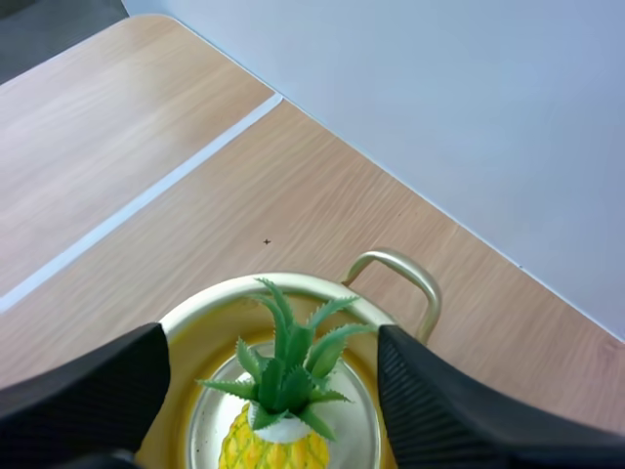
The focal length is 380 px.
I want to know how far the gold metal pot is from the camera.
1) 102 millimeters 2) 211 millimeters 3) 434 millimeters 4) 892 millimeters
2
